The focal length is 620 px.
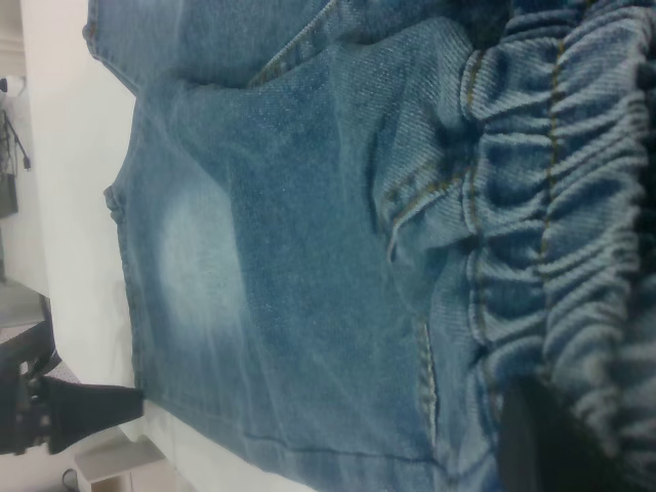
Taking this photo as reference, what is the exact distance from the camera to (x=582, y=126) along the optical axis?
0.448 feet

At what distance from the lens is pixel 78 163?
630 mm

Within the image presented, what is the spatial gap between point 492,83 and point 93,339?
59.8 centimetres

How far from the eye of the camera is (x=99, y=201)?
57.3 centimetres

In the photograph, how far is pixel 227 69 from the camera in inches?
11.83

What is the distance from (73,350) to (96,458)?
3006 mm

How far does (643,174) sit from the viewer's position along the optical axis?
0.13 metres

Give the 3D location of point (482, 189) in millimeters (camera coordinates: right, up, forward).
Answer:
(40, 15, 155)

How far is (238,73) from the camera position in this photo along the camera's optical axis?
0.959 feet

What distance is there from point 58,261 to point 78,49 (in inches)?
12.17

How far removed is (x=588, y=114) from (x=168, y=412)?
1.292 feet

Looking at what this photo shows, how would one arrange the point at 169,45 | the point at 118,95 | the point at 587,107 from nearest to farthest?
the point at 587,107
the point at 169,45
the point at 118,95

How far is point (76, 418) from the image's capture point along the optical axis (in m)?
0.46

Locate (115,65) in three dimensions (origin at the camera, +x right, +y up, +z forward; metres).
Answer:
(-0.149, 0.134, 0.452)

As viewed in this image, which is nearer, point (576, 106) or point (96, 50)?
point (576, 106)

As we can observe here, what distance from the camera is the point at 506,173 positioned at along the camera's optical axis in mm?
151

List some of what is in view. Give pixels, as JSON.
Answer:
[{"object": "ruched waistband", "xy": [573, 205]}]

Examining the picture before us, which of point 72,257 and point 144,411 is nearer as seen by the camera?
point 144,411
